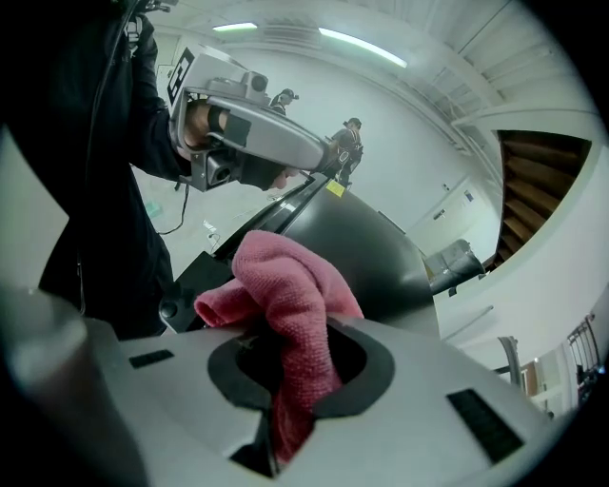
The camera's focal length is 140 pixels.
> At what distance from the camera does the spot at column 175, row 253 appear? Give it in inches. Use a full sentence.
Seen from the camera, the spot at column 175, row 253 lies at a depth of 49.5 inches.
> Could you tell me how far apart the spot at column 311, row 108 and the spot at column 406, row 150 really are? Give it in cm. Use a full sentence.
The distance of the spot at column 311, row 108 from the spot at column 406, row 150 is about 217.6 centimetres.
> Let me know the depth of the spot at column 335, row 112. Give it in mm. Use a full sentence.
The estimated depth of the spot at column 335, row 112 from the camera is 2363 millimetres.
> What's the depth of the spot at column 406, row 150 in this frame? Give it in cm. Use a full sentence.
From the lens, the spot at column 406, row 150 is about 222.5 centimetres away.
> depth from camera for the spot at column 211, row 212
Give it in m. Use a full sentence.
The spot at column 211, row 212 is at a depth of 1.746 metres.
